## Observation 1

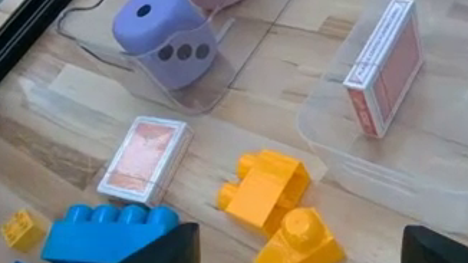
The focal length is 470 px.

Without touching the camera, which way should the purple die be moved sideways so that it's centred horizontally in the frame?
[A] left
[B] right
[B]
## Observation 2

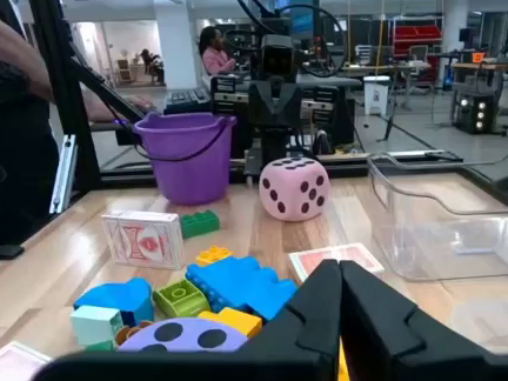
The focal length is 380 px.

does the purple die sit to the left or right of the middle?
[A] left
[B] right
[A]
